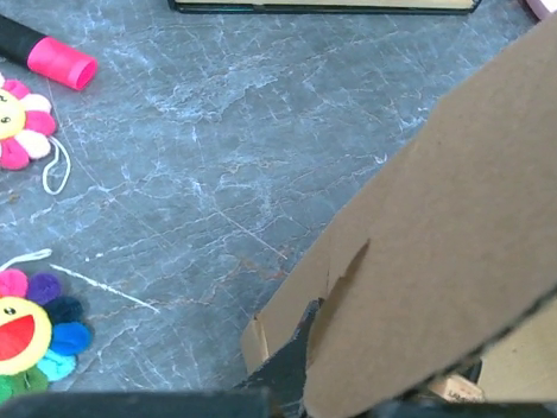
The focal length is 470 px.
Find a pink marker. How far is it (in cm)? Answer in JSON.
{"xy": [1, 35], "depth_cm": 29.7}
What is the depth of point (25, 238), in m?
0.27
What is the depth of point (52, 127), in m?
0.29
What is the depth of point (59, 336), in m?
0.25
